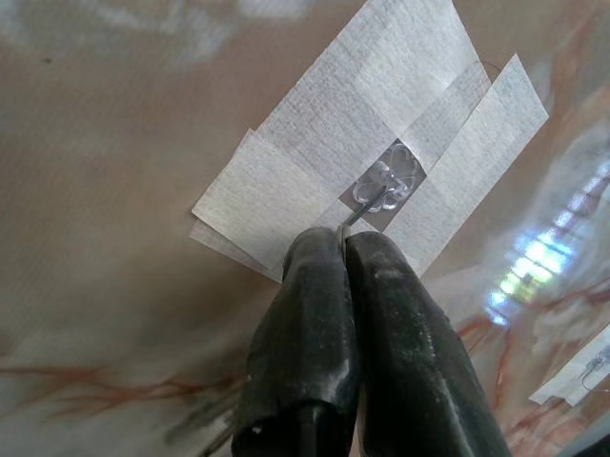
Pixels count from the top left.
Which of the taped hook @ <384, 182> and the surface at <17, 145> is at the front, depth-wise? the surface at <17, 145>
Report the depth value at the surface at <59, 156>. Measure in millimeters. 78 mm
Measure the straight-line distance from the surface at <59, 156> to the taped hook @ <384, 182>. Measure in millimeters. 86 mm
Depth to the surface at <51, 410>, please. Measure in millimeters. 106 mm
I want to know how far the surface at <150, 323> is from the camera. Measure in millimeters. 106 mm
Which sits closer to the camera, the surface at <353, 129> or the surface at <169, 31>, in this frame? the surface at <169, 31>
